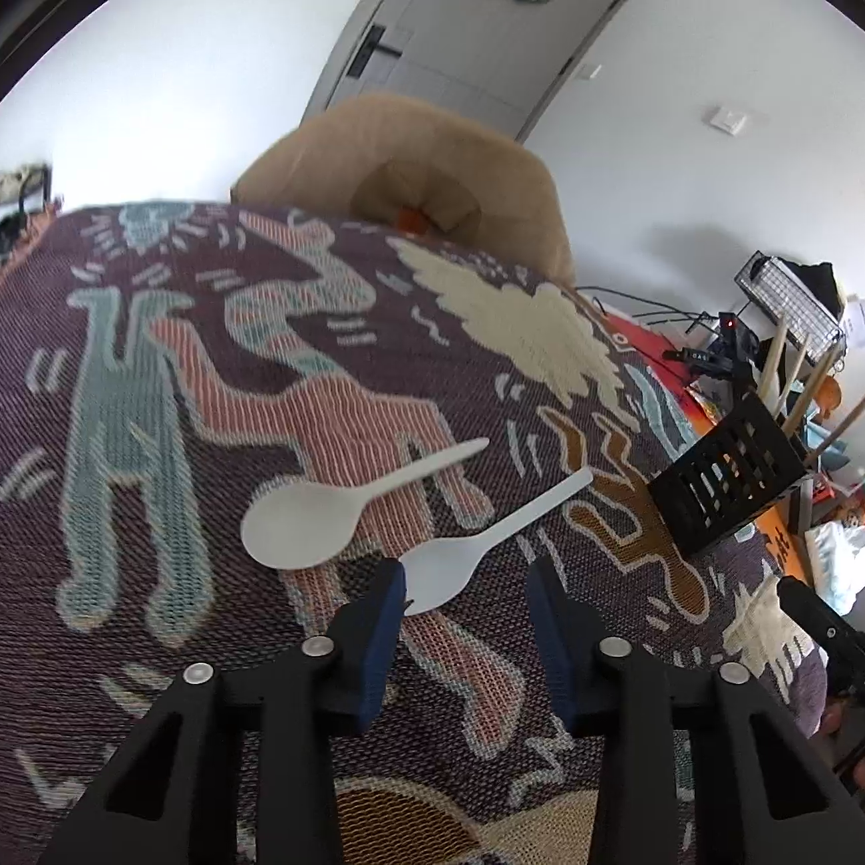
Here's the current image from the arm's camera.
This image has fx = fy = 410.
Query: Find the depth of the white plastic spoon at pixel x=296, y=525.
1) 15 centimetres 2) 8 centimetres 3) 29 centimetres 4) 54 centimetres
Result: 1) 15 centimetres
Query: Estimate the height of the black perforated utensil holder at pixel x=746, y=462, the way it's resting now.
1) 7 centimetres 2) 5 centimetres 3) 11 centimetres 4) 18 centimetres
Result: 3) 11 centimetres
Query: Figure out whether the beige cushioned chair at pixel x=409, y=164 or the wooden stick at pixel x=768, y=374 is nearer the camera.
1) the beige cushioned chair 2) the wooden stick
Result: 2) the wooden stick
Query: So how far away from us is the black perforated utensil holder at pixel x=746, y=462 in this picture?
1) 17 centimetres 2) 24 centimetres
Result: 2) 24 centimetres
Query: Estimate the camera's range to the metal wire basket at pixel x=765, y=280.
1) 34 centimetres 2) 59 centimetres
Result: 2) 59 centimetres
